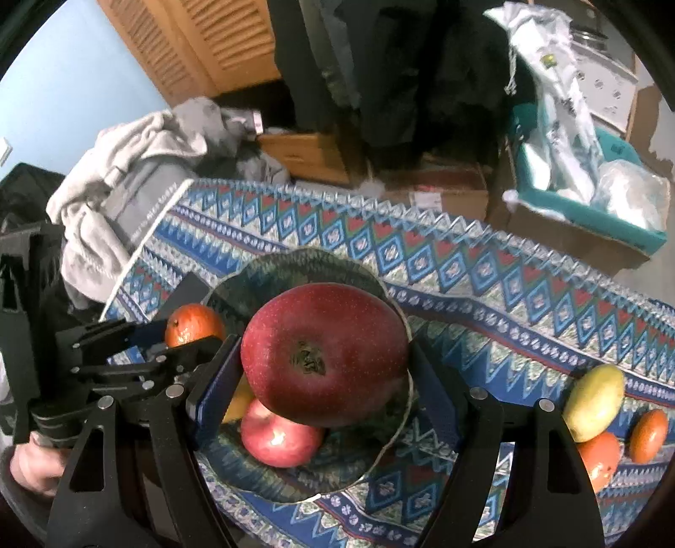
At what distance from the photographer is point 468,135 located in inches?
17.44

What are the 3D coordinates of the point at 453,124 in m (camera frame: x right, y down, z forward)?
(0.258, -0.302, 0.421)

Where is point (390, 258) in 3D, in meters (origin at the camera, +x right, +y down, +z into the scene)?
(0.069, -0.015, 0.275)

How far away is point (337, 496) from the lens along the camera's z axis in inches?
6.70

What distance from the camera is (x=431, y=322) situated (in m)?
0.221

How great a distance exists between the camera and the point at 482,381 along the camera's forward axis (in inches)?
6.94

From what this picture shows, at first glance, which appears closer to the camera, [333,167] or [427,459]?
[427,459]

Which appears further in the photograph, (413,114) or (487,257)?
(413,114)

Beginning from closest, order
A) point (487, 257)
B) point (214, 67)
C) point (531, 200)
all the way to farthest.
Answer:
1. point (487, 257)
2. point (531, 200)
3. point (214, 67)

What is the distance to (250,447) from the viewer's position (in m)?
0.170

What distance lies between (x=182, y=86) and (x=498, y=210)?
1087mm

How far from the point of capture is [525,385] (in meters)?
0.167

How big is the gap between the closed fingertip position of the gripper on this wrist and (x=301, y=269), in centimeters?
15.6

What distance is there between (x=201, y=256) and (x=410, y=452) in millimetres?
388

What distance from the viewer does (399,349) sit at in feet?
0.318

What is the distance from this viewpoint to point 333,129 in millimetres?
649

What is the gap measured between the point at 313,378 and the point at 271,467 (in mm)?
208

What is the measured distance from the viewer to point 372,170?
81.5 cm

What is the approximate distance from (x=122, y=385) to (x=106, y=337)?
7.8cm

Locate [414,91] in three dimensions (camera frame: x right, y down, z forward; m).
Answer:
(0.156, -0.319, 0.358)

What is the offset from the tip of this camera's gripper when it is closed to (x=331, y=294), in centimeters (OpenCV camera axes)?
(0.1, -2.8, -2.8)

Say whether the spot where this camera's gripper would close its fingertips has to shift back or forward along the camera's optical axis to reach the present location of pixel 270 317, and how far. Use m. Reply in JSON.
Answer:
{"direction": "back", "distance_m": 0.033}

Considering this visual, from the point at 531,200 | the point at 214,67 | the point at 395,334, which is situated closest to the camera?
the point at 395,334

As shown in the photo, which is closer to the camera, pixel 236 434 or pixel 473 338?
pixel 473 338

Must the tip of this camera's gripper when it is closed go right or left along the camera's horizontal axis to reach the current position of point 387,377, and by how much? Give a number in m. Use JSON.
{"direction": "right", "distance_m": 0.022}

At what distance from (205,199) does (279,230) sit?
0.599 ft

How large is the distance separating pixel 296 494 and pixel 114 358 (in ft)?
1.226
